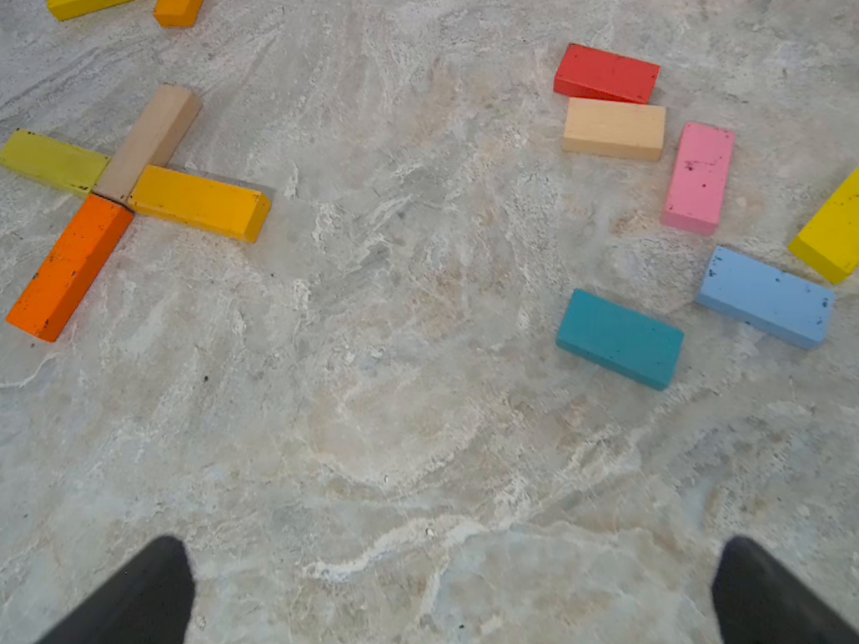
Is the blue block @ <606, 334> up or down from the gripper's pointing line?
down
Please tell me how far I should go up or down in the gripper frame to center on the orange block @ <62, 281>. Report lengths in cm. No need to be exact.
down by 9 centimeters
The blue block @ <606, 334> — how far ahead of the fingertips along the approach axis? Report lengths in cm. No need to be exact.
19 centimeters
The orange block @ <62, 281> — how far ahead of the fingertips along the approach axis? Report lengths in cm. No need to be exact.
24 centimeters
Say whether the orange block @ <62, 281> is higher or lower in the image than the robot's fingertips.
higher
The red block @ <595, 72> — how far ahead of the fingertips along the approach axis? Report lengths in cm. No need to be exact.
31 centimeters
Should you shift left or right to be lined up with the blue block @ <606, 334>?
right
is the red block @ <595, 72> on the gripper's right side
yep
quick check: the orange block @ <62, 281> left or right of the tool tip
left
